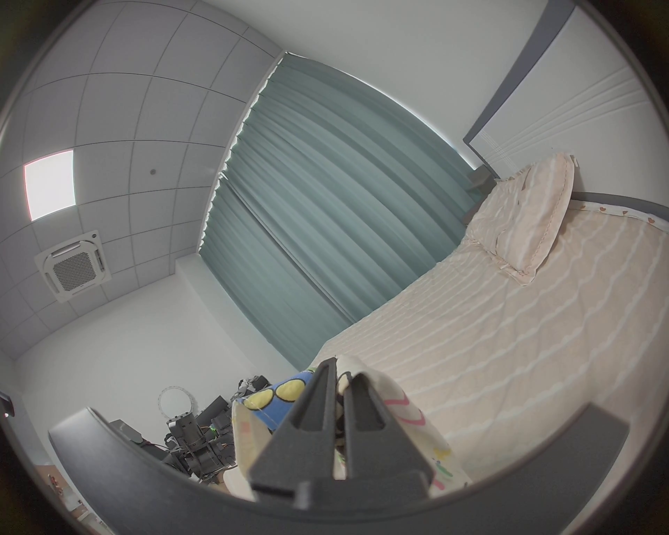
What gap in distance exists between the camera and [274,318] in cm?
248.1

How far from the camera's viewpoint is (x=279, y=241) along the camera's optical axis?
1.944 m

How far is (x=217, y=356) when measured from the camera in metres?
2.382

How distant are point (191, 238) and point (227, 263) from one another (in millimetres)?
844

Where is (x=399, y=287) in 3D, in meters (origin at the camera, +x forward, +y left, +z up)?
(1.578, -0.594, -0.182)

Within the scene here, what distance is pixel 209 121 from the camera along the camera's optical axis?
136.0 cm

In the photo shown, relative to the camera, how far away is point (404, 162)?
123.6 cm

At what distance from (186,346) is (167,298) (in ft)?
2.939

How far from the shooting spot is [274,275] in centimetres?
217.9

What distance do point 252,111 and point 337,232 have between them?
177.0 centimetres

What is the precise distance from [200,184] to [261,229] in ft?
3.721

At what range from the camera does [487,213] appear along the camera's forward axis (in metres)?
0.702

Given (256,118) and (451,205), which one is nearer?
(451,205)

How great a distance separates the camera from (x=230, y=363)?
2.434 m

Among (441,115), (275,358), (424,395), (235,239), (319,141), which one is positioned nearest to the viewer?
(424,395)

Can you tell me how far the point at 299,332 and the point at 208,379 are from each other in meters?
1.611

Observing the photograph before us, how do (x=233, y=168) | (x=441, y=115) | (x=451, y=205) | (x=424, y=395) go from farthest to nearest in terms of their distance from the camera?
(x=233, y=168) → (x=451, y=205) → (x=441, y=115) → (x=424, y=395)

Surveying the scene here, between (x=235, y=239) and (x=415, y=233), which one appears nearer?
(x=415, y=233)

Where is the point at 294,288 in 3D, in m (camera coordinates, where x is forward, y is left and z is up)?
(2.107, 0.464, -0.246)

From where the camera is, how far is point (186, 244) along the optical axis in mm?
2496

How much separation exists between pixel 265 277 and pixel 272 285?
0.146m

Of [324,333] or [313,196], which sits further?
[324,333]

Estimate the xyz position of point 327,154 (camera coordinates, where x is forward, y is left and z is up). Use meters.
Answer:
(1.442, 0.059, 1.005)
